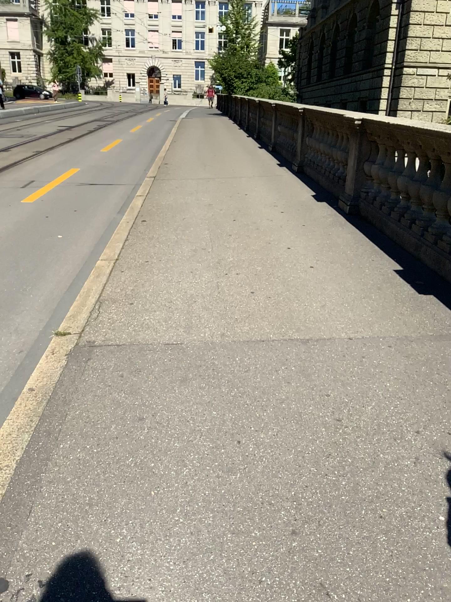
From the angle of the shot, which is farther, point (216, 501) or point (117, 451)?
point (117, 451)

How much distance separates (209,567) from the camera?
1.53 m

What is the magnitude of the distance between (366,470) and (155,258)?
8.77ft

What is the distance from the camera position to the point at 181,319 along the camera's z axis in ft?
10.3

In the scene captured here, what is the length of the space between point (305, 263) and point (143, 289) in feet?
4.43

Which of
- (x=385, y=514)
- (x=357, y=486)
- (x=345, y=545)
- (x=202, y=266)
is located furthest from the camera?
(x=202, y=266)

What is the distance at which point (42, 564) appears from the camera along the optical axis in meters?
1.55

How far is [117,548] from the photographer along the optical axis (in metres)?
1.60

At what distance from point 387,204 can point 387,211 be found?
0.28ft

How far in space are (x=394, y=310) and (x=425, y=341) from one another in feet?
1.34

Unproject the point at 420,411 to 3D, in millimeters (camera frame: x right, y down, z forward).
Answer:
(879, 508, 2270)

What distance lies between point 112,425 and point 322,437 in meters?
0.90

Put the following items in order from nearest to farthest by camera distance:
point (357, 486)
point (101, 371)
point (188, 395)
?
1. point (357, 486)
2. point (188, 395)
3. point (101, 371)

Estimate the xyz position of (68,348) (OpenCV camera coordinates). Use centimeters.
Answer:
(-89, 27, 283)

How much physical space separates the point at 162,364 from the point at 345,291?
5.11ft

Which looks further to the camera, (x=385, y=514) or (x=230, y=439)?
(x=230, y=439)

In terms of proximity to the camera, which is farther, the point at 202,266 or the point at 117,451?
the point at 202,266

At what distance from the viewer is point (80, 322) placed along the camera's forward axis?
3.11m

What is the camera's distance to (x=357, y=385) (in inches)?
97.0

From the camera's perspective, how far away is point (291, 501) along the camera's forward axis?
1.78 meters

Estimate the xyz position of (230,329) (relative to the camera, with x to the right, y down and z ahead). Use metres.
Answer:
(0.02, 0.18, 3.04)

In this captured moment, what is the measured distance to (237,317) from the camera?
3191 mm

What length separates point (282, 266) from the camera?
159 inches
